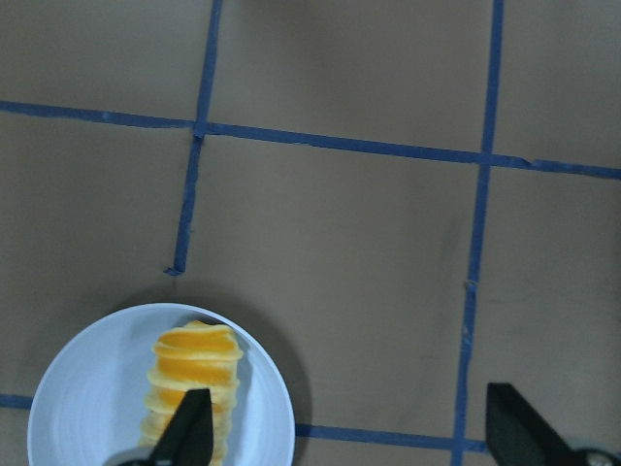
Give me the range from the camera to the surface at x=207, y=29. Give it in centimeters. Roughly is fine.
38 centimeters
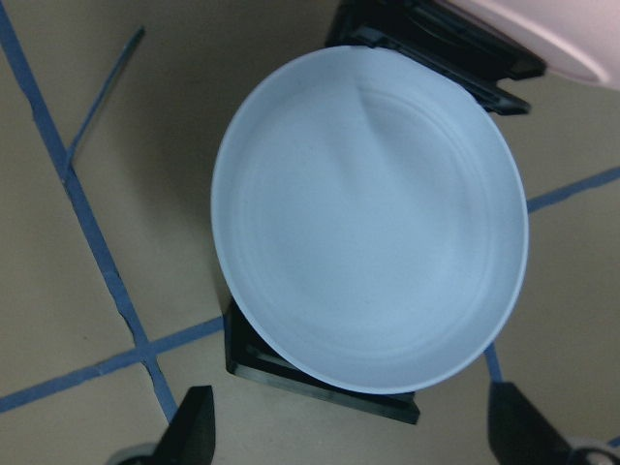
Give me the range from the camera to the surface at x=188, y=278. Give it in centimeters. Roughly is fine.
30 centimeters
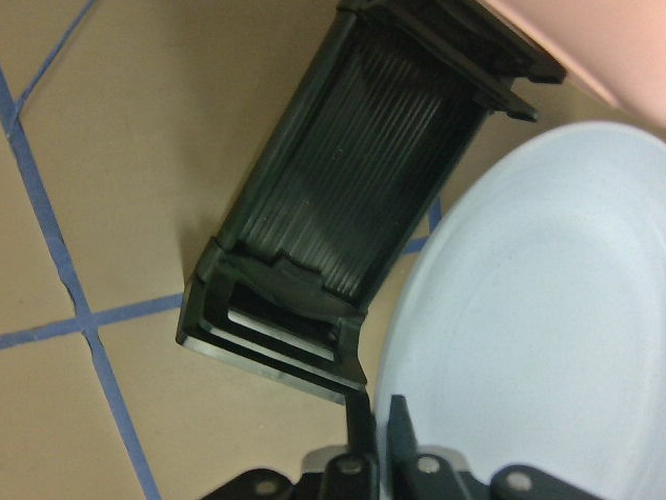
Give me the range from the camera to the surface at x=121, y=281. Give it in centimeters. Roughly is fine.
31 centimeters
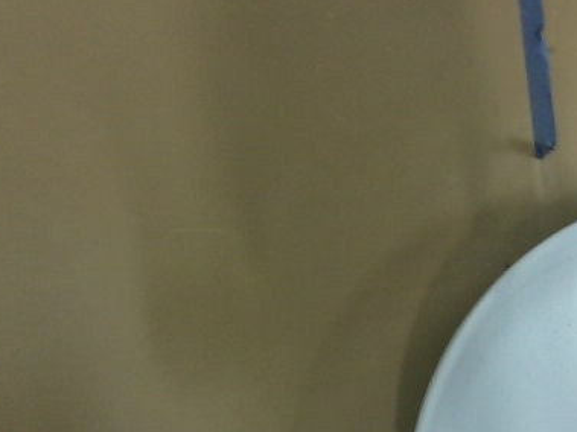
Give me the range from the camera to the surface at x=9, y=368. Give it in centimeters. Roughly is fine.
21 centimeters
